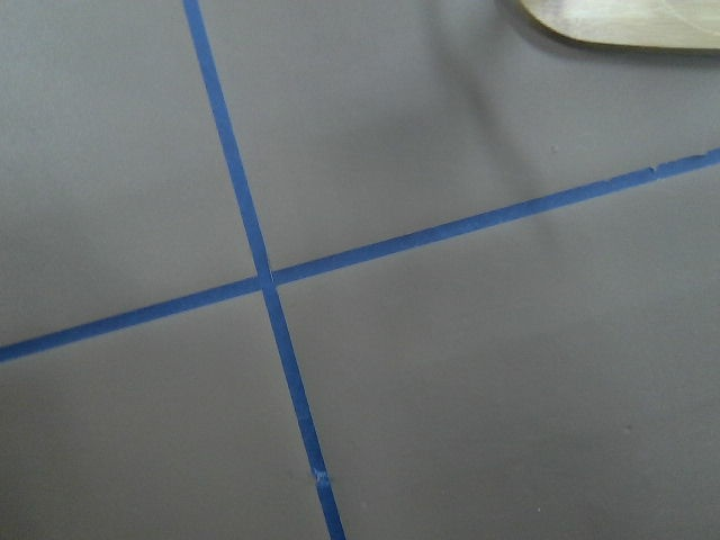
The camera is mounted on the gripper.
The picture puts point column 615, row 252 at a depth of 34.6 cm.
From point column 12, row 55 to point column 546, row 95 it is 35.4 cm.
The straight-line distance between point column 615, row 252 and point column 349, row 152 is 18.8 cm.
The z-distance from the camera to point column 546, row 95 is 34.6 cm.
The actual distance between point column 568, row 253 and point column 455, row 473 is close to 16.3 cm.
By my estimate, point column 349, row 152 is 34.5 cm from the camera.
